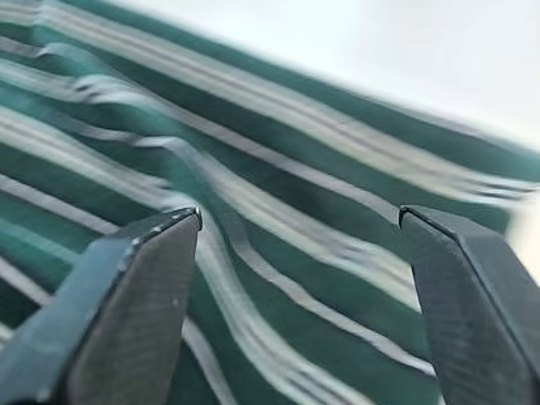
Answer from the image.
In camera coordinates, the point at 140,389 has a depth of 6.8 centimeters.
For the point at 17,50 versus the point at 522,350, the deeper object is the point at 17,50.
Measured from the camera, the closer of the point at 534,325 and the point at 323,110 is the point at 534,325.
